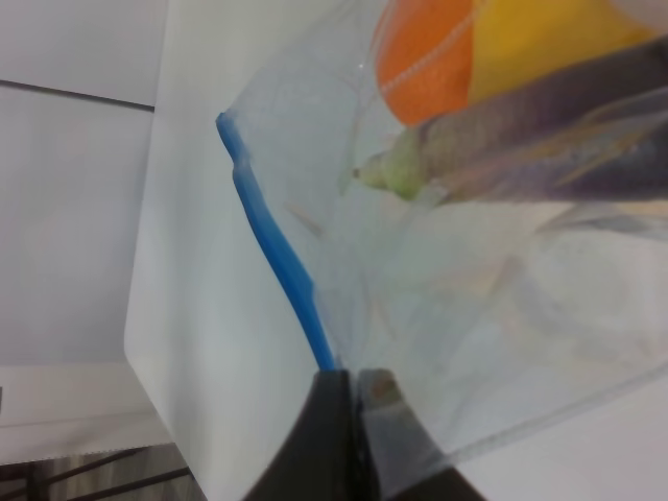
How much distance lies between pixel (324,439) and pixel (607,423), point to point in inches?
9.3 inches

Where along the depth axis is pixel (324,439), counting from the camera in inches?
3.5 inches

From where this photo was taken, how far away is pixel (652,476) in inches?
10.5 inches

What depth does the camera see pixel (98,278) at in inches?
36.5 inches

